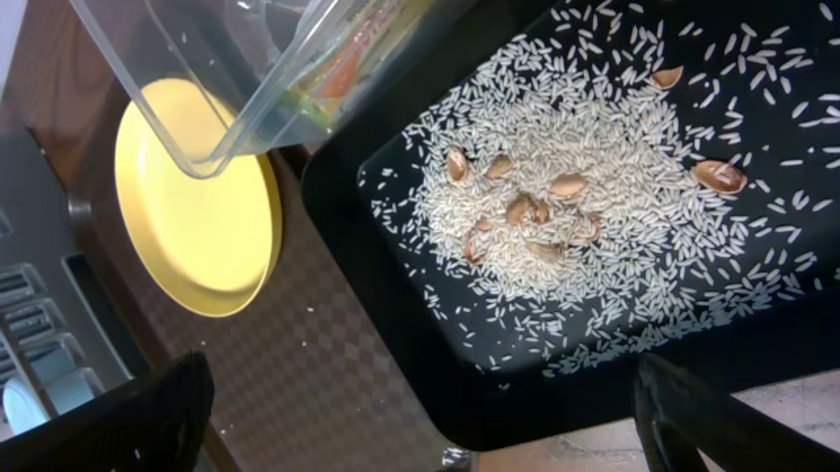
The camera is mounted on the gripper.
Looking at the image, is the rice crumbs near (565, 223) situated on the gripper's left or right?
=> Right, that's it.
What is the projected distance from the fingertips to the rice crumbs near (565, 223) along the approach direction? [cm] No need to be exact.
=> Roughly 13 centimetres.
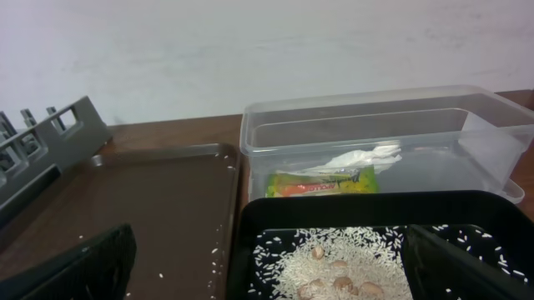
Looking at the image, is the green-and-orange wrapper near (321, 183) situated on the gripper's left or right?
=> Right, that's it.
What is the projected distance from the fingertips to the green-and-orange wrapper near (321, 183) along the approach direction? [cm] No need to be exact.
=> Roughly 21 centimetres.
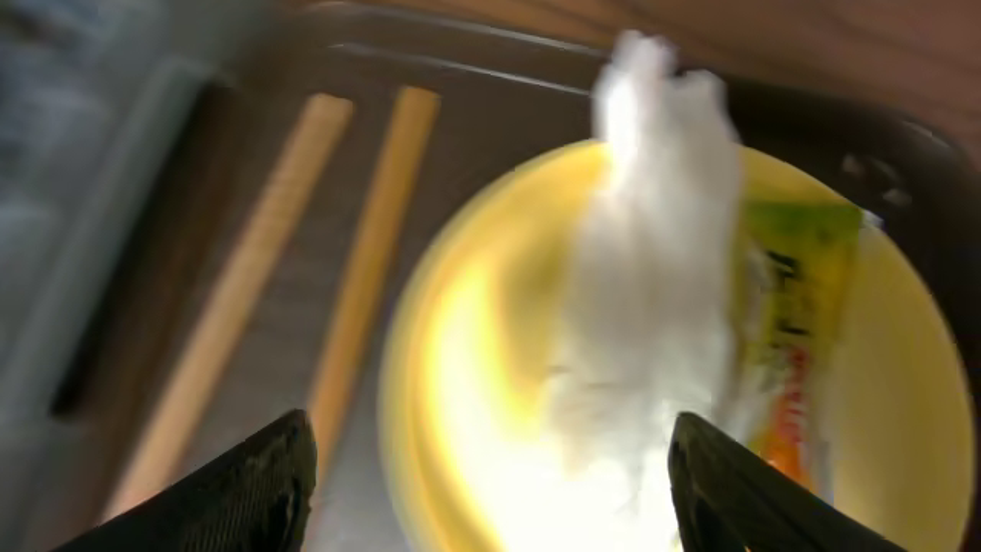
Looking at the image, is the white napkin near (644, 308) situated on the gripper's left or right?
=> Right, that's it.
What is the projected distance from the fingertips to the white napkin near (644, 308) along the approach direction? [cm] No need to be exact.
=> Roughly 8 centimetres.
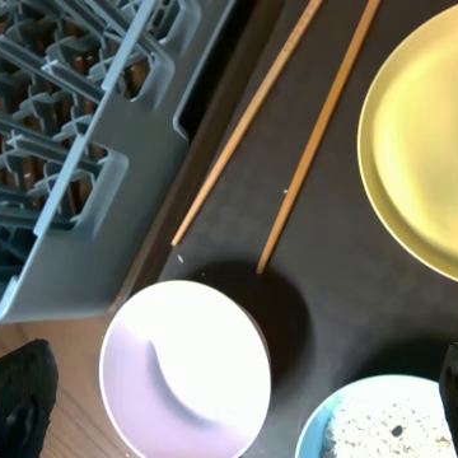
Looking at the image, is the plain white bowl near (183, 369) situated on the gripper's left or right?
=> Left, that's it.
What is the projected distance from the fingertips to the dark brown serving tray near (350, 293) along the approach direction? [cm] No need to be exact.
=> Roughly 16 centimetres.
